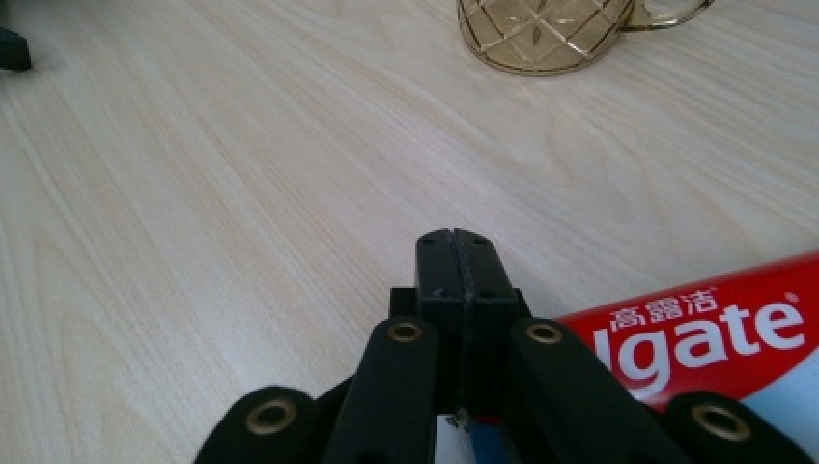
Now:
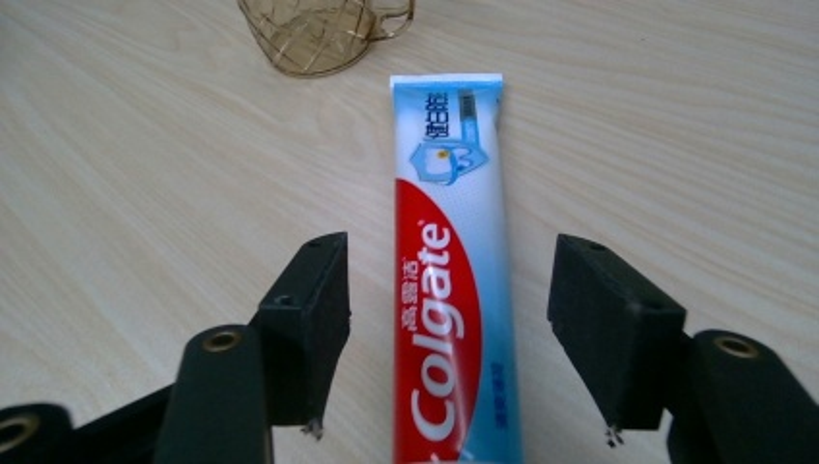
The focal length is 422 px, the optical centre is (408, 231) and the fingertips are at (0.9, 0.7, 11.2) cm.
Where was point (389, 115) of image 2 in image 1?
[661, 150]
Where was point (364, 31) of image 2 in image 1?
[617, 15]
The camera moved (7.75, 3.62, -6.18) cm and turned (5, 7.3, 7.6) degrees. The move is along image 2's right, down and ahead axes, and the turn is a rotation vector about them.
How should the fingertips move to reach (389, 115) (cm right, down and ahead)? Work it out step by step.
In image 1: (661, 150)
Lens distortion: small
Corrected for the turn = (661, 150) rotated by (-5, -7.3, -7.6) degrees = (580, 165)
Parallax in x = 580 - 389 = 191 px
Pixels from centre = 580 - 408 = 172 px
Depth = (focal length × move right - pixels from centre × move ahead) / parallax = (422 × 7.75 - 172 × (-6.18)) / 191 = (3270.5 - (-1062.96)) / 191 = 4333.46 / 191 = 22.7 cm
Right of the camera = (x - centre x) × depth / focal length = (389 - 408) × 22.7 / 422 = -1.0 cm
Down from the camera = (y - centre y) × depth / focal length = (115 - 231) × 22.7 / 422 = -6.2 cm
Offset = (right, down, depth) - fingertips = (-1.0, -6.2, 22.7) - (0.9, 0.7, 11.2) = (-1.9, -6.9, 11.5) cm
If I closed now, would that point be between the fingertips? no
